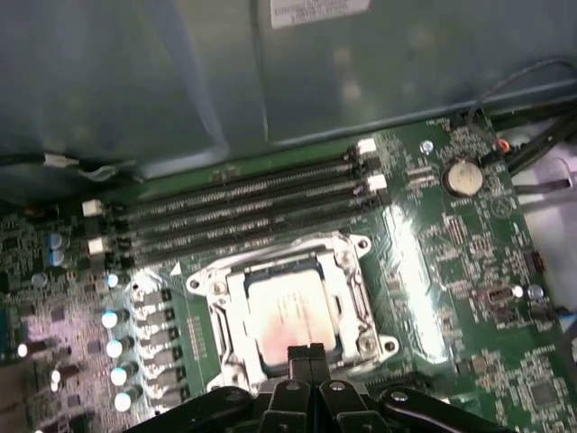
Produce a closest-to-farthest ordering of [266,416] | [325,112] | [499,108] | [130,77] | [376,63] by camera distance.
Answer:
[266,416], [130,77], [376,63], [325,112], [499,108]

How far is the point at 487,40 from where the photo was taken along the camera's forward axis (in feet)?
0.475

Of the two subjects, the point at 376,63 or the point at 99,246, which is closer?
the point at 376,63

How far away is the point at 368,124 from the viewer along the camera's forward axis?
20.3 cm

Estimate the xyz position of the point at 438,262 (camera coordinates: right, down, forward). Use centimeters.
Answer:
(8.5, 2.4, 19.9)

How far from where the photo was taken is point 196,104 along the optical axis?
0.471 ft

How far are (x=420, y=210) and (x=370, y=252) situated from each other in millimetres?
38

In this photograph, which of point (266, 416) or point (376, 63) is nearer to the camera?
point (266, 416)

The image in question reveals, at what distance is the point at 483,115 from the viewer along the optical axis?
0.213 meters

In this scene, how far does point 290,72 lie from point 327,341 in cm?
12.9

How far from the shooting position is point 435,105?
0.201 meters

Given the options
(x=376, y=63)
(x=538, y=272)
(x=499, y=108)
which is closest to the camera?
(x=376, y=63)

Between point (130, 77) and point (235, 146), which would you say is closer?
point (130, 77)

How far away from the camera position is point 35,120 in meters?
0.129

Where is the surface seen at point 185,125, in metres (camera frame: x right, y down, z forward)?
(-0.045, -0.042, 0.160)

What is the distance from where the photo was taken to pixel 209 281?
7.51 inches

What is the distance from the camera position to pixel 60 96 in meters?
0.120

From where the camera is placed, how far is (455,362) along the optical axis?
19.1 centimetres

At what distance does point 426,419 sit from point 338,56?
120mm

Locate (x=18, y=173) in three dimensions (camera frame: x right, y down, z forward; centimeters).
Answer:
(-12.0, -2.1, 15.8)

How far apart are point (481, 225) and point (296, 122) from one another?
121 millimetres

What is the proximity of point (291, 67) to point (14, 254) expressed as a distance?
0.180 meters
